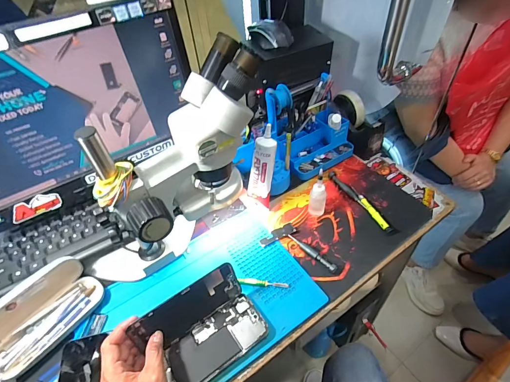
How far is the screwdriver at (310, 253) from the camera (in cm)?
54.5
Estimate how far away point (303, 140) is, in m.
0.58
